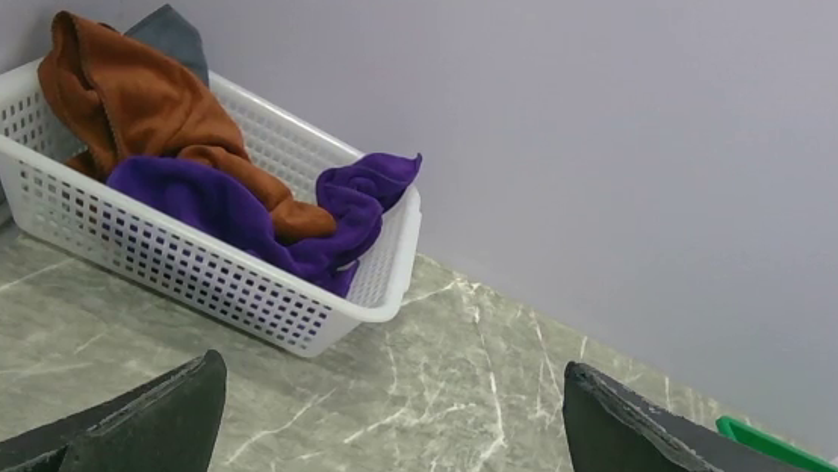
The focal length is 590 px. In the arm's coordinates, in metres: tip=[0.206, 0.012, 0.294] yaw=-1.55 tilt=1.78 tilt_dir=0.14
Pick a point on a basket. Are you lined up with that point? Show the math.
Basket: at (59, 206)
Where the gripper would land if lowered straight down: below the image
Error right in the image ≈ -0.182 m
Error up in the image ≈ 0.284 m
Image right, in the arm's axes = (cos(yaw), sin(yaw)) = (cos(-1.55), sin(-1.55)) = (0.021, -1.000)
Image up, in the arm's axes = (-sin(yaw), cos(yaw)) = (1.000, 0.021)
Move = error right × image right + error up × image up = -0.182 × (0.021, -1.000) + 0.284 × (1.000, 0.021) = (0.280, 0.188) m
Target = tip + move = (0.206, 0.012) + (0.280, 0.188) = (0.486, 0.200) m
Length of the move = √(0.280² + 0.188²) = 0.337 m
Lined up (within 0.02 m)? 0.337 ≥ 0.02, so no
